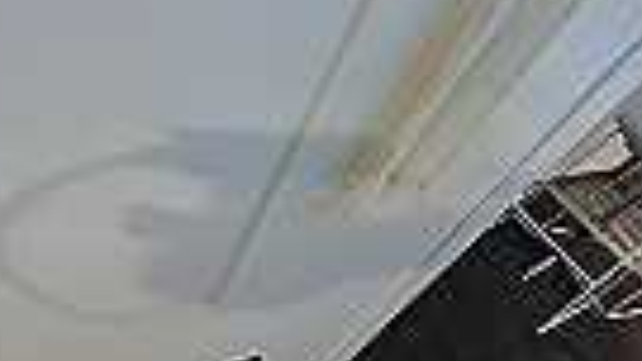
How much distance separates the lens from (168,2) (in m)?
0.199

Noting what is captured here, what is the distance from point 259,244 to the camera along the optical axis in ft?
1.328

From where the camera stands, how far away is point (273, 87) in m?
0.268

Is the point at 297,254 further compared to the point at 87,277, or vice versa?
the point at 297,254

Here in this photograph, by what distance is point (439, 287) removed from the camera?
1.663 meters

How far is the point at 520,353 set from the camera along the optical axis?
61.89 inches

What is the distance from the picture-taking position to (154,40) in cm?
20.8

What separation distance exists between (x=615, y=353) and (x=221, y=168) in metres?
2.134

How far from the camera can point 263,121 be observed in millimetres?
286

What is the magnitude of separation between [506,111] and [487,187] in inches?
7.08

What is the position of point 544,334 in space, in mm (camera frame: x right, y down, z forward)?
(903, 626, 1702)

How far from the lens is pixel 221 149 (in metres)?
0.285

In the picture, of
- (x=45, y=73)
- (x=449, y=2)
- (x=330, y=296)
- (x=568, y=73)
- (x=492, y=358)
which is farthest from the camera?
(x=492, y=358)

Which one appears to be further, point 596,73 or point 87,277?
point 596,73

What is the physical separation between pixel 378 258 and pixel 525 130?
0.835 feet

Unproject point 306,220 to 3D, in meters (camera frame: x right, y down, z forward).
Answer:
(-0.014, 0.040, 0.416)

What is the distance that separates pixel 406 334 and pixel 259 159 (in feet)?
4.234
